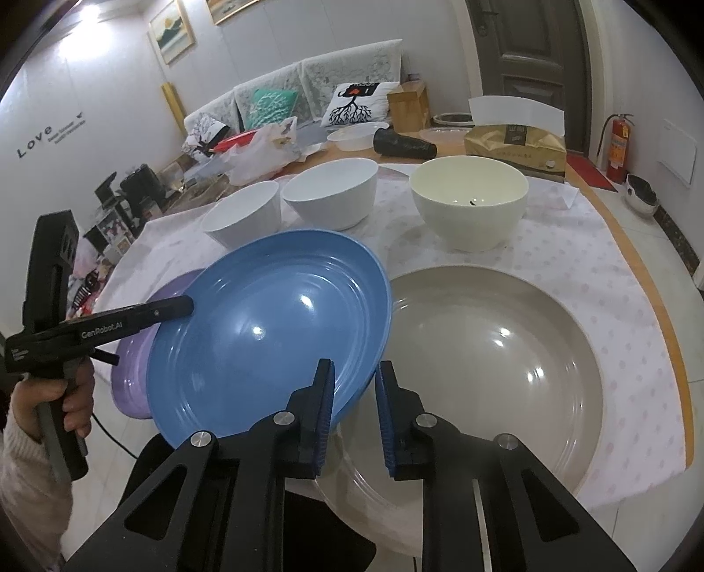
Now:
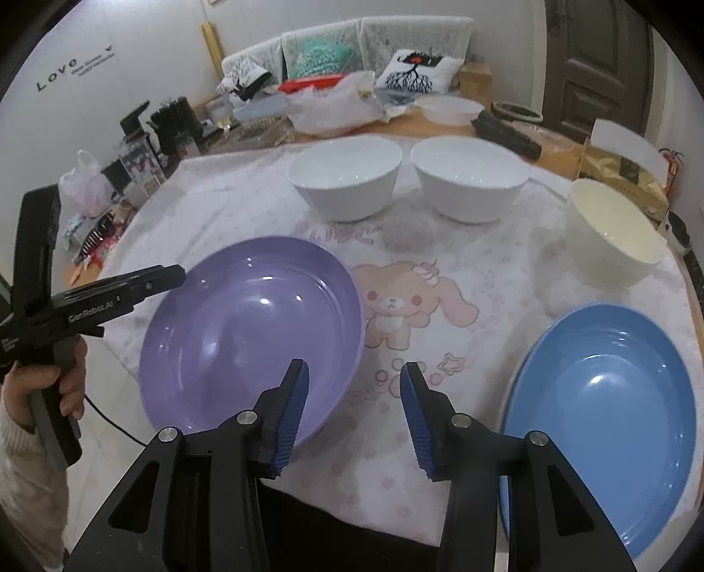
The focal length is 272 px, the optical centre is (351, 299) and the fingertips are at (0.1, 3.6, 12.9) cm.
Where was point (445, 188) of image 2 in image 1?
[309, 207]
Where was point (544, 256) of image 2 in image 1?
[405, 240]
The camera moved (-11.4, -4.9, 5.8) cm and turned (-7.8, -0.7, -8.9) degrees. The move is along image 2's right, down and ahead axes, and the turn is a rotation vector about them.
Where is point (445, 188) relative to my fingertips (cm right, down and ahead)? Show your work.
Same point in image 1: (309, 207)
Lens distortion: too large to triangulate
Depth by eye ≈ 20.8 cm
Right of the camera ≈ 8.1 cm
Down from the camera ≈ -9.5 cm
From the fingertips = (right, down, depth) - fingertips = (8.1, -9.5, 20.8) - (0.1, 3.6, 12.9) = (8.0, -13.1, 7.9) cm
Would the fingertips close on that exact spot? no
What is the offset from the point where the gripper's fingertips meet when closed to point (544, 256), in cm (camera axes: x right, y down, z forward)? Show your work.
Same point in image 1: (405, 240)
Lens distortion: too large to triangulate
Depth by eye ≈ 21.0 cm
Right of the camera ≈ 18.6 cm
Down from the camera ≈ -4.1 cm
From the fingertips = (right, down, depth) - fingertips = (18.6, -4.1, 21.0) - (0.1, 3.6, 12.9) = (18.5, -7.7, 8.1) cm
Would the fingertips close on that exact spot? no
